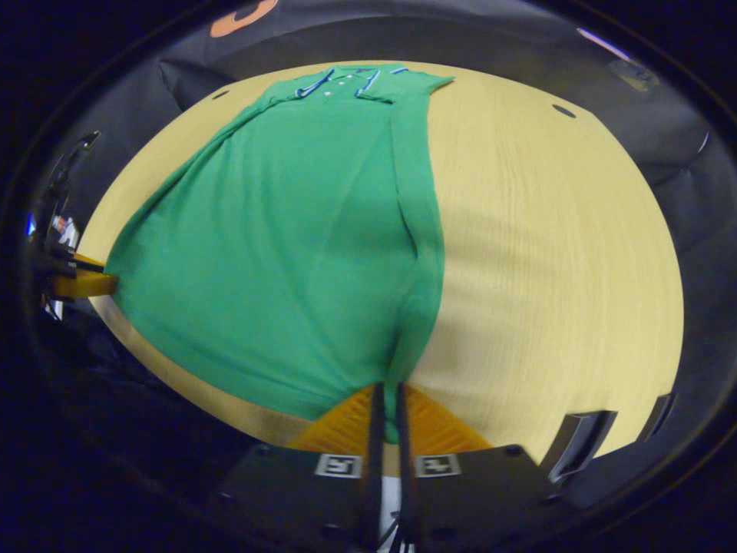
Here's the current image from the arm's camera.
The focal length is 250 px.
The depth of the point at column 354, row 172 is 18.5 cm.
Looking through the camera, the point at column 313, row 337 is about 14.4 cm away.
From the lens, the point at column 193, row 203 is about 19.4 cm away.
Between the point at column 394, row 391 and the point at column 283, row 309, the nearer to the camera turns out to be the point at column 394, row 391.
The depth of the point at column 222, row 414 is 13.4 cm.
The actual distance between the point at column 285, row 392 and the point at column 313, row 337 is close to 4.6 cm.
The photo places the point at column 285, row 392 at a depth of 13.5 cm.
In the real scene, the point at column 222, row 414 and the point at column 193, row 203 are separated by 21.9 cm, point to point.
